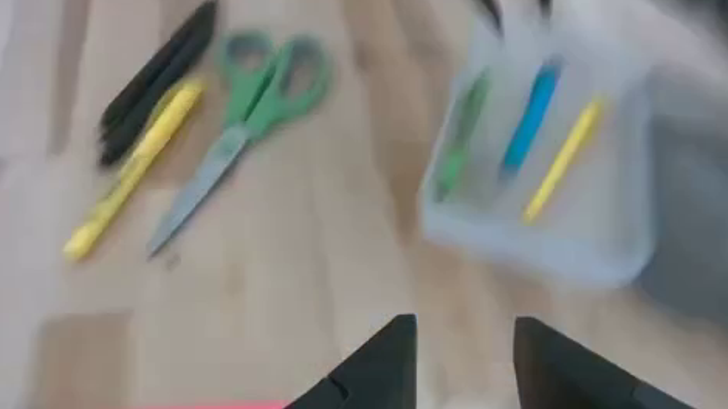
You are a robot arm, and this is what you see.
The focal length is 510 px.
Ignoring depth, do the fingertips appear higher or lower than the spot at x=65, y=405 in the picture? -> Higher.
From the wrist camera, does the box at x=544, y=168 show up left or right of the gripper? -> Right.
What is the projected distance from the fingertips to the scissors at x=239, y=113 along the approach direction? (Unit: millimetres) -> 226 millimetres.
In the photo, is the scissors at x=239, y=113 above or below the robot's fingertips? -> Above.
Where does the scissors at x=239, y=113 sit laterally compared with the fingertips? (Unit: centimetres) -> Left: 12.4 centimetres.
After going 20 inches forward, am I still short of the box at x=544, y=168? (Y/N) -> N.
